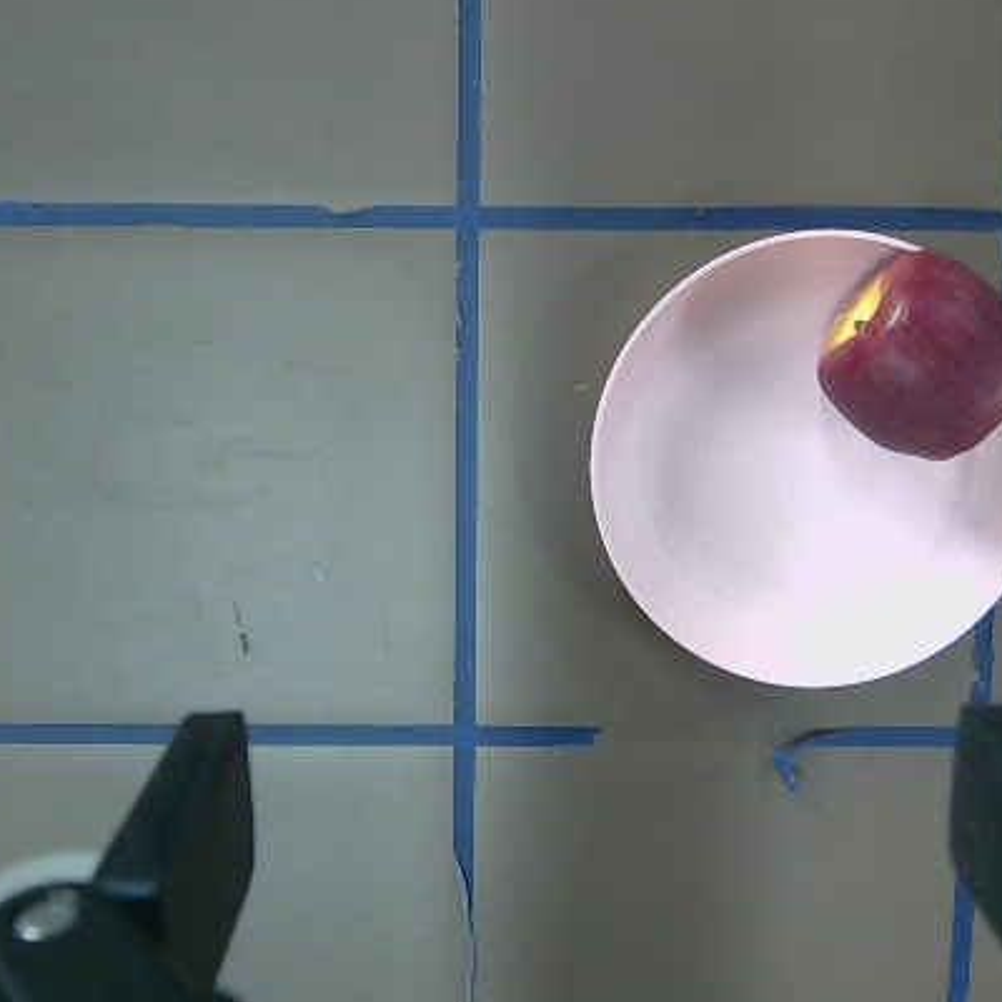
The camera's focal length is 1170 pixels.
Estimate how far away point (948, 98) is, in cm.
50.2
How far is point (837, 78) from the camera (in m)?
0.500
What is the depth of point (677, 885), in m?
0.557
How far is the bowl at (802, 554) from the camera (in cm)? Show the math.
Physical span ≈ 19.6 cm
Opposite edges: (657, 304), (972, 626)
Span in pixels = sqrt((972 - 657)^2 + (626 - 304)^2) = 450 px
Distance from the camera = focal length * physical span / span in pixels = 1170 * 19.6 / 450 = 51.0 cm
